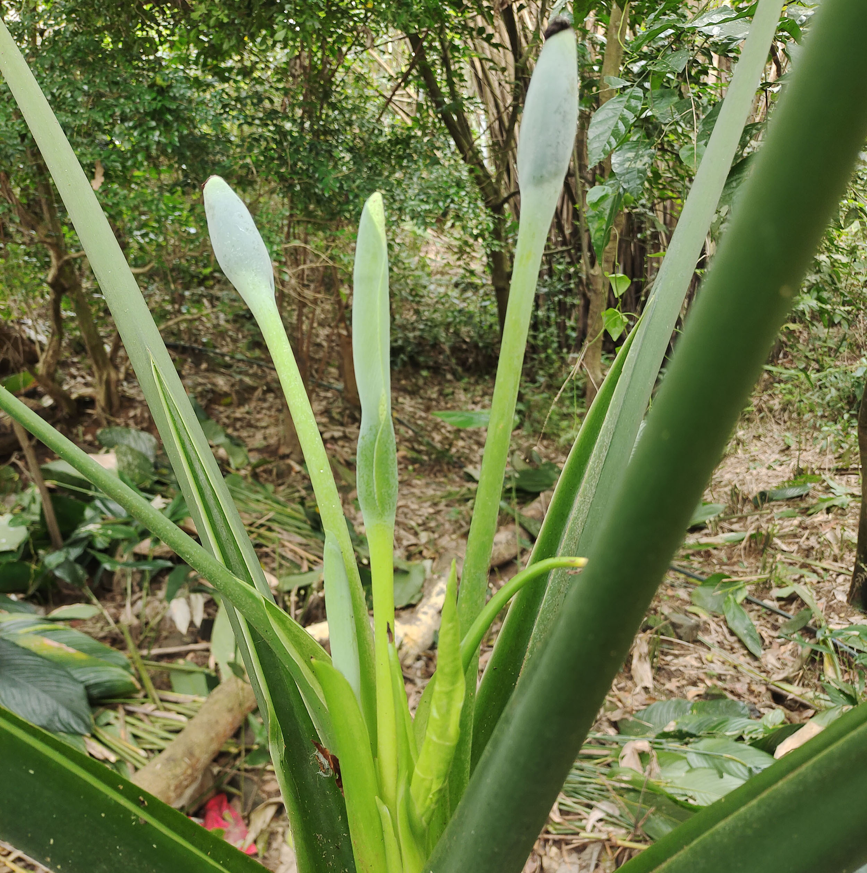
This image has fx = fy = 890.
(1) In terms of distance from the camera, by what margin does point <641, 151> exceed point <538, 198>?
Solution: Estimated 0.53 meters.
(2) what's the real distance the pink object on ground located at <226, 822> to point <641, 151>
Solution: The distance is about 1.09 meters.
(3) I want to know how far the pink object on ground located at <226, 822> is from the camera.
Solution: I'd say 1.28 meters.
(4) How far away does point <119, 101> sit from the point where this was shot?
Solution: Approximately 1.81 meters.
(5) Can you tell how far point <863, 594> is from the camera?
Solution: Estimated at 1.59 meters.
